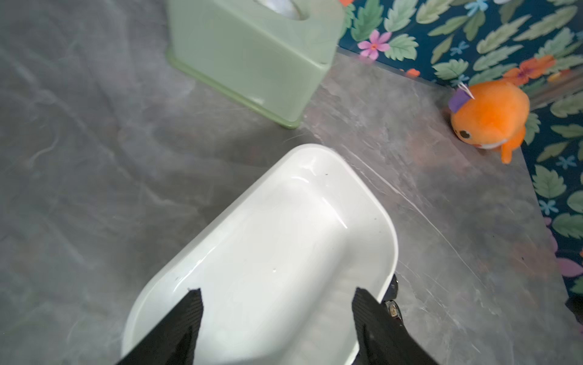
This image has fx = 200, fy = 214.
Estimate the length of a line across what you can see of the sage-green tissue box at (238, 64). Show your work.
Physical span ≈ 19.2 cm
Edge pixels: (171, 64), (331, 64)
Span in pixels = 331 - 171 = 160 px
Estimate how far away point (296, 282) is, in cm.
24.1
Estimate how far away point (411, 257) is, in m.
0.314
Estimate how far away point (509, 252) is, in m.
0.407
